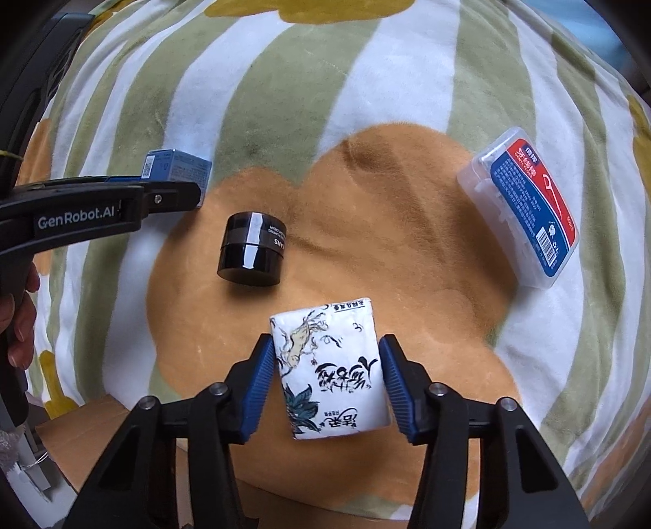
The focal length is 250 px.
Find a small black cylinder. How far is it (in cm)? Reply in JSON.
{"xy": [254, 237], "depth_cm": 11.3}
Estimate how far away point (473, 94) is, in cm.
10.6
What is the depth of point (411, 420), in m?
0.062
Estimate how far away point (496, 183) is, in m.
0.083
